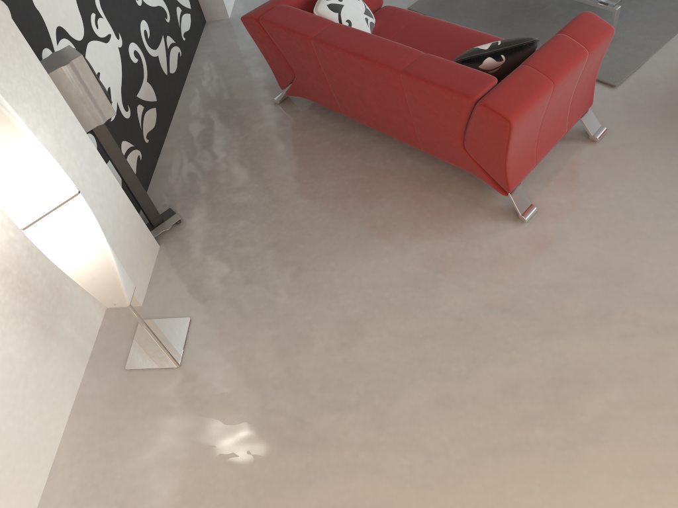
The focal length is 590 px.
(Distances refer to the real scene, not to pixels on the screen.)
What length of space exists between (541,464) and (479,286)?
0.85 metres

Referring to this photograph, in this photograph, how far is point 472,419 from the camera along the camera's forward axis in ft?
7.87

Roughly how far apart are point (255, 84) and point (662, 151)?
2607 mm

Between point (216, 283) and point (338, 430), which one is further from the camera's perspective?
point (216, 283)

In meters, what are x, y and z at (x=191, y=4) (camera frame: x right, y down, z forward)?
(-1.14, -1.92, 4.53)

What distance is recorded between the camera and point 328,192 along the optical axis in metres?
3.35

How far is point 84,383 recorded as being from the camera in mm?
2829

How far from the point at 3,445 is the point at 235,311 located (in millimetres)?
1119

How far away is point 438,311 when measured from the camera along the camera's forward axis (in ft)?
8.99

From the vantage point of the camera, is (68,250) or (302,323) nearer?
(68,250)

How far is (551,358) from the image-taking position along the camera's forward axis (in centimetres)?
250

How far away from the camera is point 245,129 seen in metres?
3.85

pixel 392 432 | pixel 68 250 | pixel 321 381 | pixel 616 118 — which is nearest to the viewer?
pixel 68 250

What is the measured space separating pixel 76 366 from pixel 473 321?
6.20 ft

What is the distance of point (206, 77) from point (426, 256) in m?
2.36

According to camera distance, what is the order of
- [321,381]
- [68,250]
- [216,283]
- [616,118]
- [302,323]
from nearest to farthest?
[68,250] < [321,381] < [302,323] < [216,283] < [616,118]

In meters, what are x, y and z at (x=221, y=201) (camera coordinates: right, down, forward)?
(-0.69, -0.31, 3.46)

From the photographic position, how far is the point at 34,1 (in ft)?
8.83

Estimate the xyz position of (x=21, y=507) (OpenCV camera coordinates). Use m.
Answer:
(-1.29, 1.03, 2.39)

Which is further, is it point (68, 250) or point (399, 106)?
point (399, 106)

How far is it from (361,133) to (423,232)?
90 cm

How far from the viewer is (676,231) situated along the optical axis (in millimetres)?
2790

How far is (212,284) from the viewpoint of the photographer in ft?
10.1
